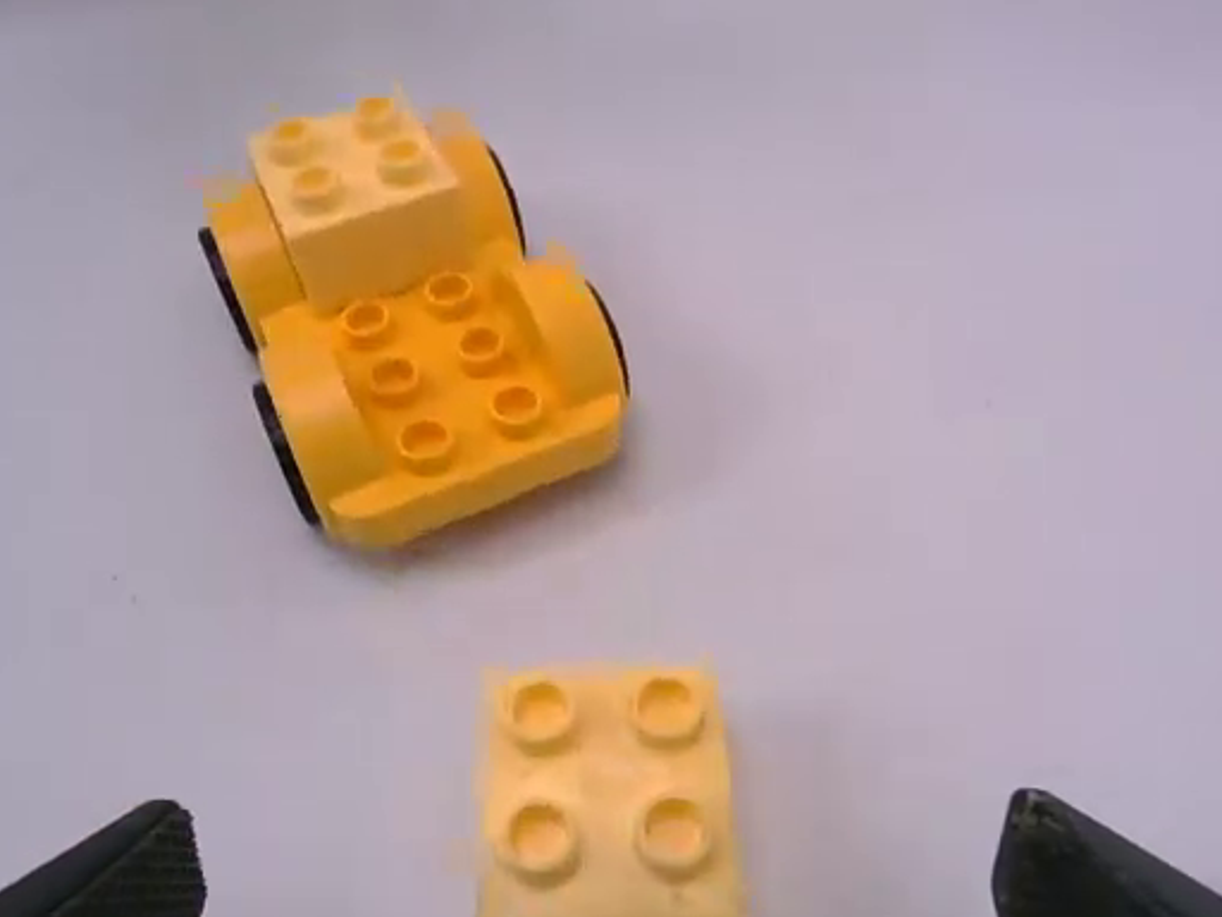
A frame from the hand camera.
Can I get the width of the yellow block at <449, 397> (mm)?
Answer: Looks like 56 mm.
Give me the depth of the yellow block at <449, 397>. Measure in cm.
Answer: 16.0 cm from the camera.
